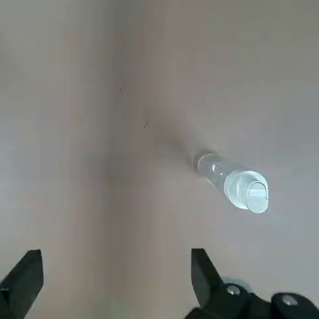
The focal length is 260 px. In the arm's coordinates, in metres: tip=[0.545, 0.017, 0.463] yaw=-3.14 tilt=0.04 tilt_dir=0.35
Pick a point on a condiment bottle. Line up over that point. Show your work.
Condiment bottle: pixel (238, 182)
Spot straight below the gripper: (138, 158)
Offset right in the picture ≈ 0.156 m
Offset up in the picture ≈ -0.009 m
Picture right, in the arm's axes = (cos(yaw), sin(yaw)) = (cos(-3.14), sin(-3.14)) = (-1.000, -0.002)
Picture up, in the arm's axes = (-sin(yaw), cos(yaw)) = (0.002, -1.000)
Move = offset right * picture right + offset up * picture up = 0.156 * (-1.000, -0.002) + (-0.009) * (0.002, -1.000) = (-0.156, 0.009) m
Goal = tip + move = (0.545, 0.017) + (-0.156, 0.009) = (0.389, 0.026) m
Distance to move = sqrt((-0.156)^2 + 0.009^2) = 0.156 m
Lined up to begin with (within 0.02 m)? 0.156 >= 0.02, so no
